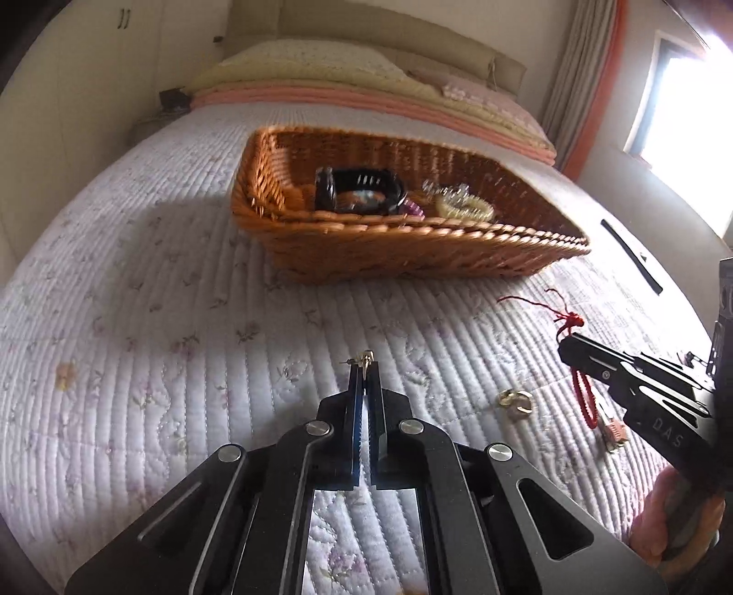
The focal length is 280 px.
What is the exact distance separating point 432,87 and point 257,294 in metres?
1.203

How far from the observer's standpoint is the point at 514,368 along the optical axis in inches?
6.33

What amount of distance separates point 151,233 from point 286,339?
0.160m

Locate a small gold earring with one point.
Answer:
(365, 358)

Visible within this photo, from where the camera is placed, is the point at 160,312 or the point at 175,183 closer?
the point at 160,312

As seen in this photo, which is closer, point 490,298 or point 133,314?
point 133,314

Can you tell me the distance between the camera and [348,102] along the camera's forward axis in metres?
0.845

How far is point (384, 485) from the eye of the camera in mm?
65

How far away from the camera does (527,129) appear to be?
105.3 cm

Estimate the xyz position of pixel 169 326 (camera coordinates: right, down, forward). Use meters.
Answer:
(-0.111, 0.013, 0.131)

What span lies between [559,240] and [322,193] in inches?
6.72

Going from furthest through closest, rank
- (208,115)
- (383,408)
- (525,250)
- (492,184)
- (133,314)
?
(208,115), (492,184), (525,250), (133,314), (383,408)

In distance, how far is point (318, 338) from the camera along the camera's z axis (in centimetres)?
15.1

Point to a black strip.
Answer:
[632,256]

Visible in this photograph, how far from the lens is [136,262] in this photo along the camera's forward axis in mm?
156

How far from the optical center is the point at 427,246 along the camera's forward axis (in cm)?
14.6

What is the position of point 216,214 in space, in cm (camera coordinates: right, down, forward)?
(-13.0, -7.7, 21.2)

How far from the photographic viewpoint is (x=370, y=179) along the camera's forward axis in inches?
7.47

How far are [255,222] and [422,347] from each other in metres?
0.111

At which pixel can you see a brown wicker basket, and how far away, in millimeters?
[412,256], 163 millimeters

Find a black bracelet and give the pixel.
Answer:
(362, 192)
